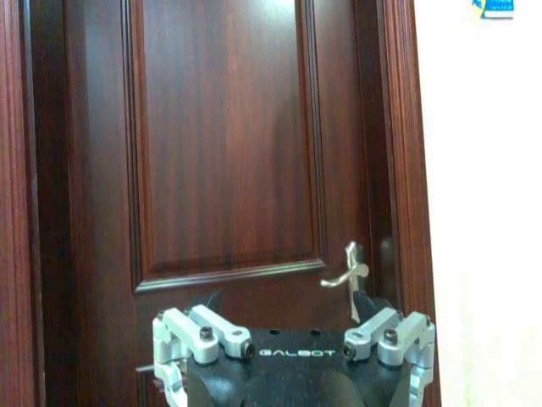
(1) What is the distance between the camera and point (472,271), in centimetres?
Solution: 60.5 centimetres
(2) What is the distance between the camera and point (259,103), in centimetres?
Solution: 64.7 centimetres
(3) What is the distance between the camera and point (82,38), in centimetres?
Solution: 58.9 centimetres
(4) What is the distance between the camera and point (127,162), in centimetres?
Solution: 59.3 centimetres
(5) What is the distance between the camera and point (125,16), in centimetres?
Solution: 60.8 centimetres
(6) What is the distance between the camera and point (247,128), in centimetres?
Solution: 64.0 centimetres
